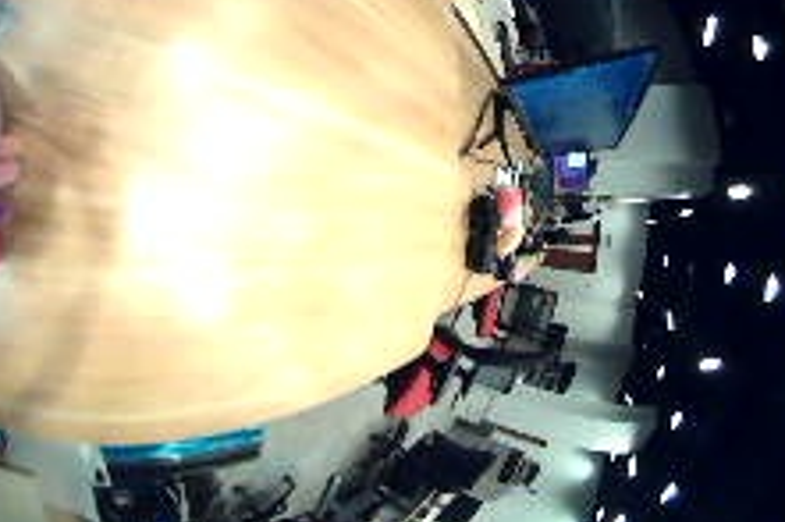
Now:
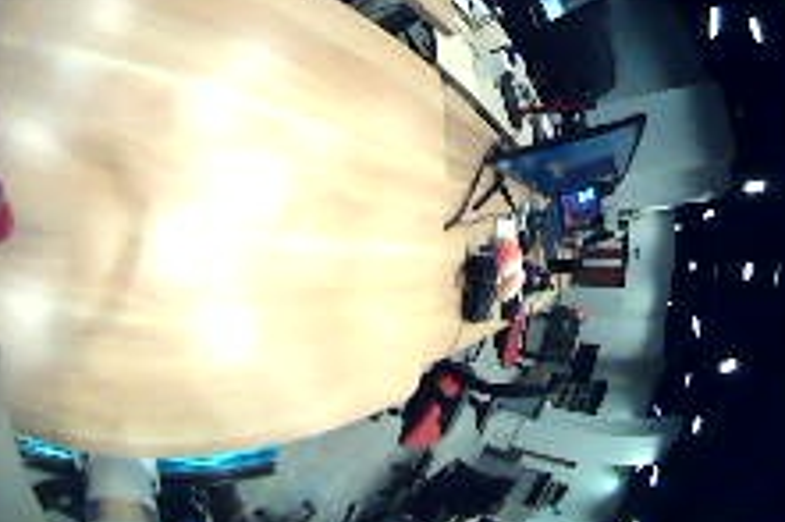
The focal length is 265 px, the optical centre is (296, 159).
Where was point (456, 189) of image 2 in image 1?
[462, 120]
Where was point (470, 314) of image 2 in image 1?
[476, 261]
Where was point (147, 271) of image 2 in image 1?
[71, 111]
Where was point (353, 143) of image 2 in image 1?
[368, 15]
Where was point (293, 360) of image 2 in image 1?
[293, 291]
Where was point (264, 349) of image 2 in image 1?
[252, 270]
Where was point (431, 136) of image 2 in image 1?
[443, 46]
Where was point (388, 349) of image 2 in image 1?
[406, 287]
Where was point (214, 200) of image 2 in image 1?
[190, 23]
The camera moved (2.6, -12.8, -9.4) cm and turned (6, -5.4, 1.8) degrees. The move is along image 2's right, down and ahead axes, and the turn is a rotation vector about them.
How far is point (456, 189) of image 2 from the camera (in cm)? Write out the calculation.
Same point in image 1: (462, 120)
Lens distortion: too large to triangulate
Estimated depth ≈ 62.1 cm
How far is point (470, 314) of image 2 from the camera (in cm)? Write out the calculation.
Same point in image 1: (476, 261)
Lens distortion: too large to triangulate
Estimated depth ≈ 56.3 cm
